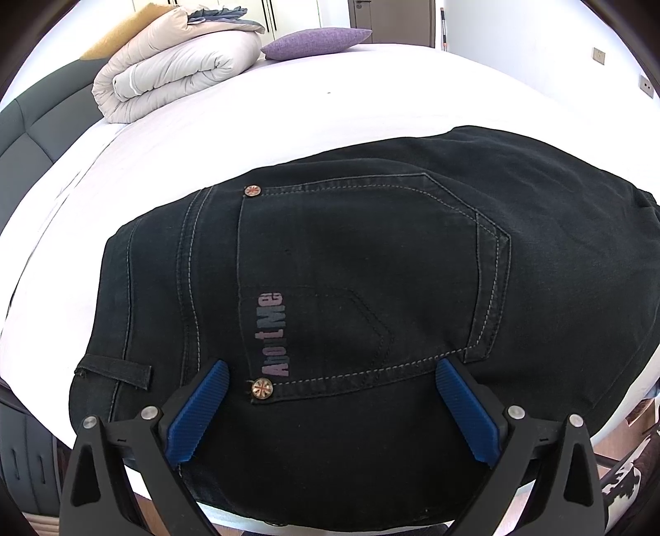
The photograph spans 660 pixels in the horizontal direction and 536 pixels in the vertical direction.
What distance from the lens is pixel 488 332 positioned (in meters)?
0.105

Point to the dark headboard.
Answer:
(37, 123)

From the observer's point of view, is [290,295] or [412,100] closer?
[290,295]

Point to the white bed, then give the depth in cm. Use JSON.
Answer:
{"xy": [288, 123], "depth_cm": 26.8}

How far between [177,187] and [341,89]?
30.6 cm

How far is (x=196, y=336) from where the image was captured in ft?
0.383

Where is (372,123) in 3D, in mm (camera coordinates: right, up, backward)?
(50, 185, -245)

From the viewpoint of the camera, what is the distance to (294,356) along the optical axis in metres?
0.110

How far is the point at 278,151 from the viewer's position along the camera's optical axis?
231 mm

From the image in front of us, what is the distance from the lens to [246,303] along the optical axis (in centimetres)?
12.0

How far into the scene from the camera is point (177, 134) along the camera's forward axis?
13.44 inches

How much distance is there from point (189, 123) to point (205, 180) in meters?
0.283

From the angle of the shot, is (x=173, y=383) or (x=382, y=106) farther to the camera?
(x=382, y=106)

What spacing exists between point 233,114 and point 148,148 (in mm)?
192

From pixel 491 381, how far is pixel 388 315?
60 mm

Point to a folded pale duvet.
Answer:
(177, 70)

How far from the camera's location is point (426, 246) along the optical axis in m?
0.122

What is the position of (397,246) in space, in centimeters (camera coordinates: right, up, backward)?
(3.5, 1.9, -12.4)

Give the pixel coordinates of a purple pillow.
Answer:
[318,38]

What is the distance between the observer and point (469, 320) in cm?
10.8
